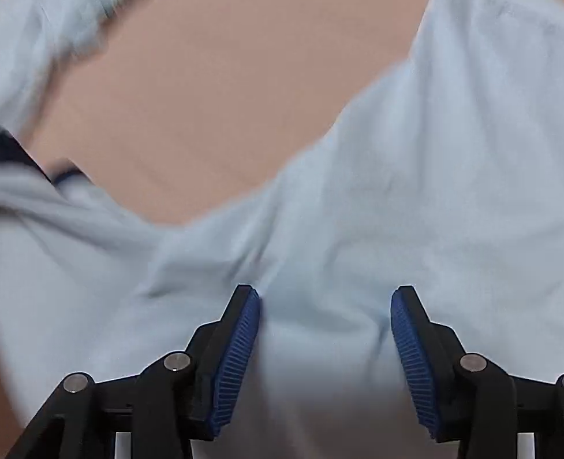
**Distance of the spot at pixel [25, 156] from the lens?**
17.5 cm

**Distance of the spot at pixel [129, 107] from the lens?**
17.8 cm

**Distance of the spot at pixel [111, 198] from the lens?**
15.4 cm

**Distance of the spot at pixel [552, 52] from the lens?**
15.7 cm

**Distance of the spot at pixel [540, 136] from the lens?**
13.6 cm

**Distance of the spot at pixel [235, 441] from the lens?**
10.8 cm

